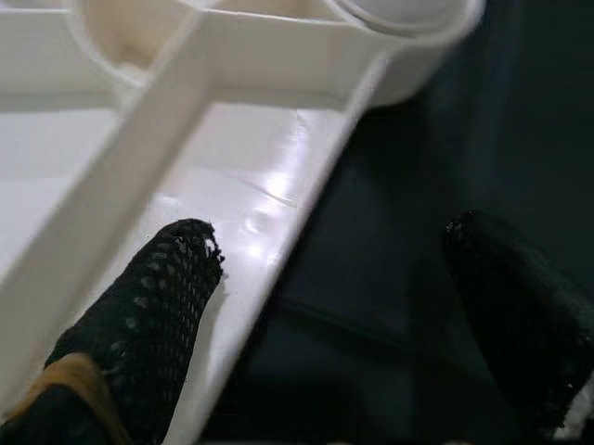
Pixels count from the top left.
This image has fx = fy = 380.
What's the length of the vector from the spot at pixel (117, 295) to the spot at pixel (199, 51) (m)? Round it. 0.09m
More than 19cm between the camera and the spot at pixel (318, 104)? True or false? false
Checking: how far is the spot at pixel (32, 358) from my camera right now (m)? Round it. 0.10m
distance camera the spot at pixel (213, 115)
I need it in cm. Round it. 15cm
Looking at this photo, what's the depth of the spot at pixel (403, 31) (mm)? 122mm
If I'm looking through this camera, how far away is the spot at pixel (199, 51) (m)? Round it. 0.13m
